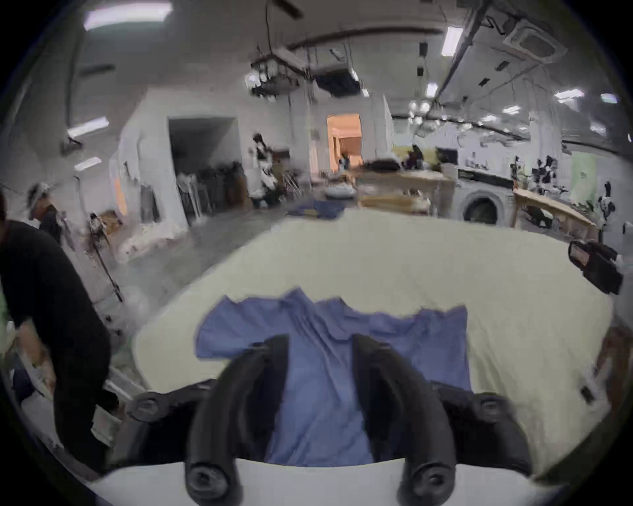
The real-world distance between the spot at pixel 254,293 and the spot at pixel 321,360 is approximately 10.0 inches.
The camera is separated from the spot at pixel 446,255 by 21.1 inches.
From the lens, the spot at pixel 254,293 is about 17.8 inches away.
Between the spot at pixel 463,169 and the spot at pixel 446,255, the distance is 43.6 inches.
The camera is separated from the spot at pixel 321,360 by 10.9 inches.
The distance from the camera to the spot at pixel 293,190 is 178.1 inches.
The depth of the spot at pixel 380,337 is 12.1 inches.
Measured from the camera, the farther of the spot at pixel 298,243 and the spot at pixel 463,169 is the spot at pixel 463,169.
